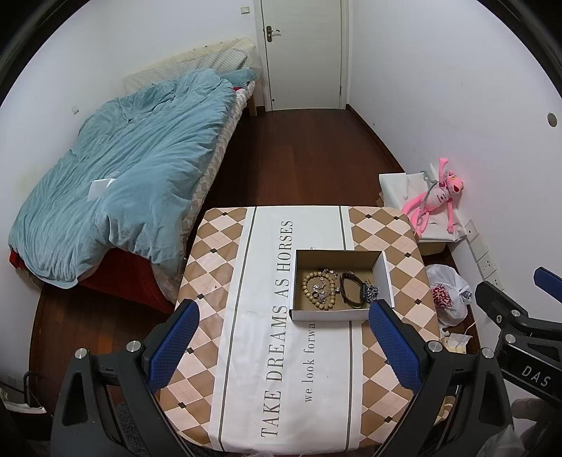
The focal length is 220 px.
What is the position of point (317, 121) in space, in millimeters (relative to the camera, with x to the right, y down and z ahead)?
(360, -1192, 1936)

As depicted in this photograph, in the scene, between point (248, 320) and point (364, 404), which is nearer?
point (364, 404)

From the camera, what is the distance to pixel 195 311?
0.107 metres

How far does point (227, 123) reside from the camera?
3.293 ft

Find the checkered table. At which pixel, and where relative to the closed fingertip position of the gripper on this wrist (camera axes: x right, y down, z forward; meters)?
(218, 266), offset (-0.146, 0.030, 0.347)

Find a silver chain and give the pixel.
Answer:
[373, 292]

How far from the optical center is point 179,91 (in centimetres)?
129.7

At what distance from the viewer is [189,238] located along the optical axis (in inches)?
24.60

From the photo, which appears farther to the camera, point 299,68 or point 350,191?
point 299,68

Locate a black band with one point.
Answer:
[351, 289]

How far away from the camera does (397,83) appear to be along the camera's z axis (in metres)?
1.010

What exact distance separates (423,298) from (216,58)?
239.5cm

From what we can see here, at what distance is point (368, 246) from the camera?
0.484m

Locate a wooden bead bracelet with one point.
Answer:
(311, 289)

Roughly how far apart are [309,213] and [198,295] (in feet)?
1.110

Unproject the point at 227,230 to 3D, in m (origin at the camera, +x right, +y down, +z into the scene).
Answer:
(-0.139, -0.021, 0.540)

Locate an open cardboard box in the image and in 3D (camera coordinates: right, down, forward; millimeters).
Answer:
[384, 277], at (194, 73, 370)

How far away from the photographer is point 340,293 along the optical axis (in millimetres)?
416

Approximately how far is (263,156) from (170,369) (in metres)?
1.625

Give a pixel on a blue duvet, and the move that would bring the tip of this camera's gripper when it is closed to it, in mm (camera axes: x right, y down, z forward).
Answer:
[133, 183], offset (-383, -178, 318)

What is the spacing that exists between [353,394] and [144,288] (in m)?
0.631

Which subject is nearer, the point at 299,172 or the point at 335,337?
the point at 335,337

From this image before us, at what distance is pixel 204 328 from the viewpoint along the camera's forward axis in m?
0.390
